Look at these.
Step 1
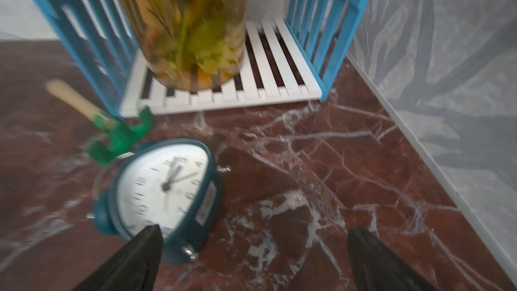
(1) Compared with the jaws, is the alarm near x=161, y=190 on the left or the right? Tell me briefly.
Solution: The alarm near x=161, y=190? left.
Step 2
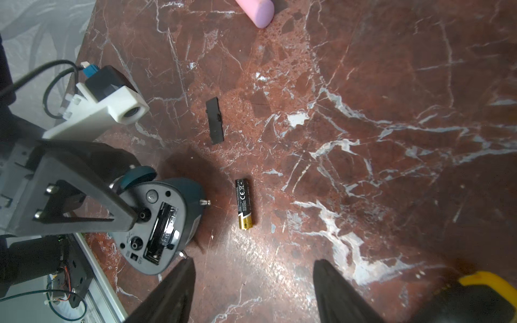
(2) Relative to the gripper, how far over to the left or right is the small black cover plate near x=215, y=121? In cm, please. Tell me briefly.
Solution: That's 4.9cm left.
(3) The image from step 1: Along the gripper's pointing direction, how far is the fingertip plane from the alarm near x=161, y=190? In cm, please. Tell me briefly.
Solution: 6.3cm more.
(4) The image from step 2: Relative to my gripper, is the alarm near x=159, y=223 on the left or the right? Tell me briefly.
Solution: Hmm, left.
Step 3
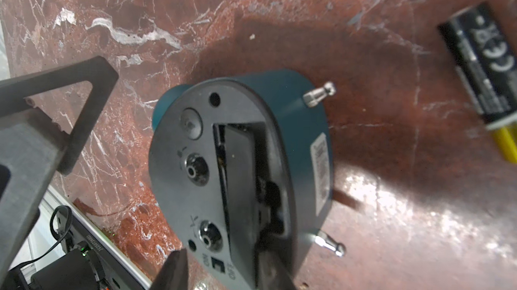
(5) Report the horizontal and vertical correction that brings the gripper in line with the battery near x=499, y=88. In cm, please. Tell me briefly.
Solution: 8.5cm right and 5.9cm up to line up with the battery near x=499, y=88.
